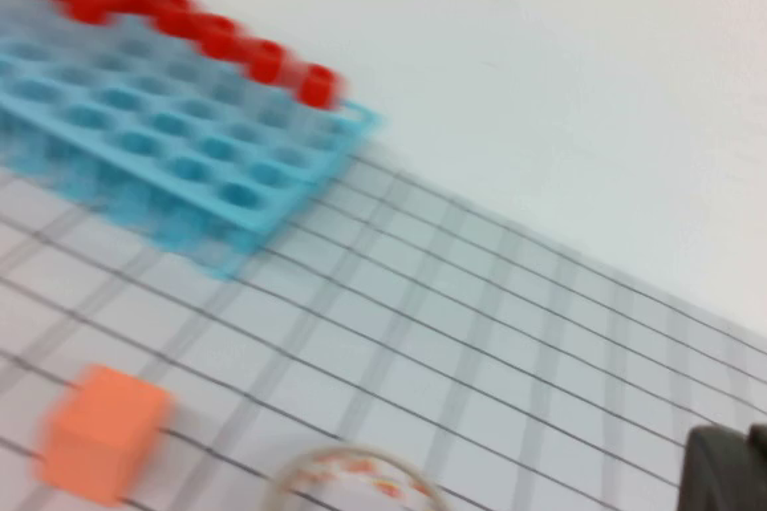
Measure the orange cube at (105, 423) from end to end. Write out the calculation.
Physical size ~ 5.2 cm
Edges: (75, 495), (127, 374)
Size in the image = sqrt((127 - 75)**2 + (495 - 374)**2) = 132 px
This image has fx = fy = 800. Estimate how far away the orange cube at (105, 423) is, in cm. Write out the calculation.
Depth = focal length * physical size / size in the image = 800 * 5.2 / 132 = 31.5 cm
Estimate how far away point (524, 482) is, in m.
0.435
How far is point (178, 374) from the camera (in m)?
0.400
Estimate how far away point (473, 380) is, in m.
0.483
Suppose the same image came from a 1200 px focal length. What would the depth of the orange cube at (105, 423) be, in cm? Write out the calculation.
Depth = focal length * physical size / size in the image = 1200 * 5.2 / 132 = 47.3 cm
